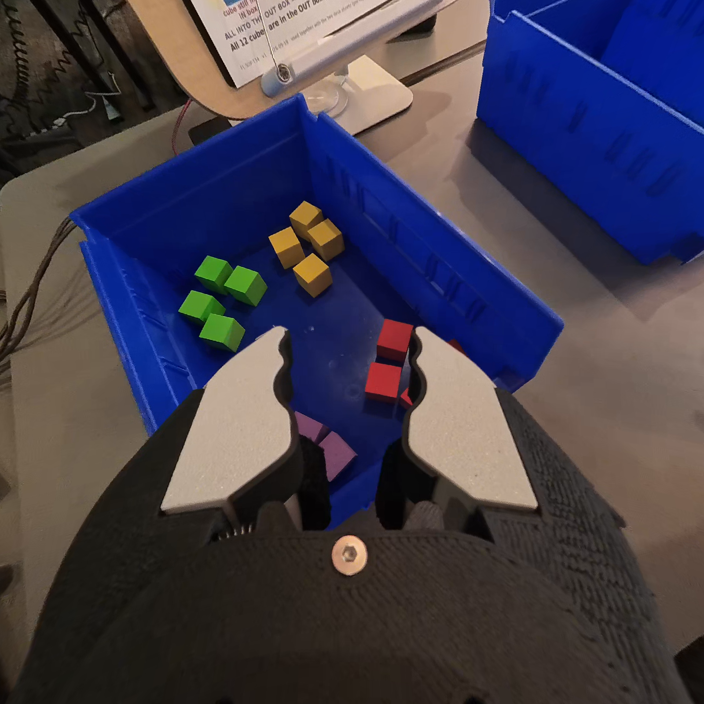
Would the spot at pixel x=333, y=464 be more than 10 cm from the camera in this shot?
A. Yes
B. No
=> A.
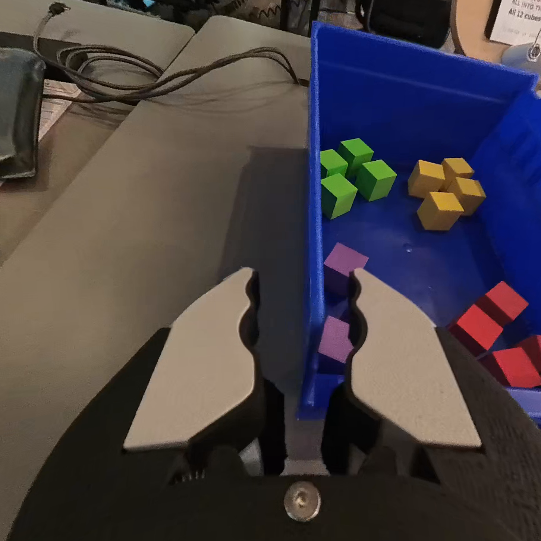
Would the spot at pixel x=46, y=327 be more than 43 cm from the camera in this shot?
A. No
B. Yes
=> A.
